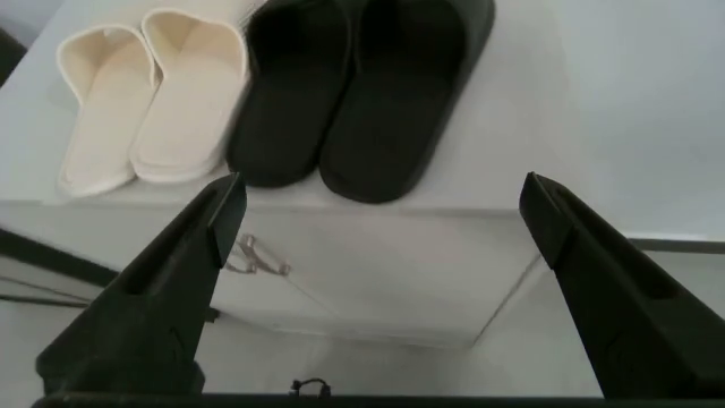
Between the spot at pixel <348, 339> and the spot at pixel <289, 237>, the one that comes first in depth is the spot at pixel <289, 237>.
The spot at pixel <346, 236> lies at roughly 0.39m from the camera.
In this image, the depth of the spot at pixel <198, 178> is roughly 0.37m.
The distance from the camera to the spot at pixel <269, 333> is 1.03m.
The depth of the spot at pixel <169, 210> is 0.37m.
